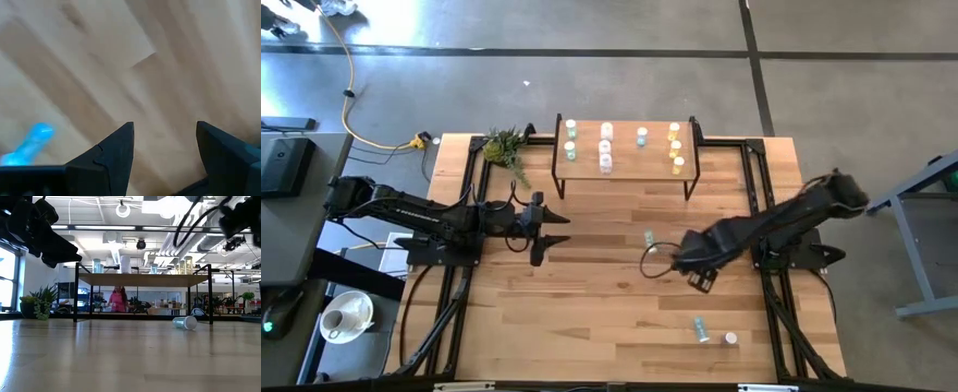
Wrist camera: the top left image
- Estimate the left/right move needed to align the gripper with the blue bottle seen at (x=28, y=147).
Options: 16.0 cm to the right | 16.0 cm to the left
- 16.0 cm to the left
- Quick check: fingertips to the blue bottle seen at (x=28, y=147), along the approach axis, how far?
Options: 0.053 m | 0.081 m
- 0.081 m
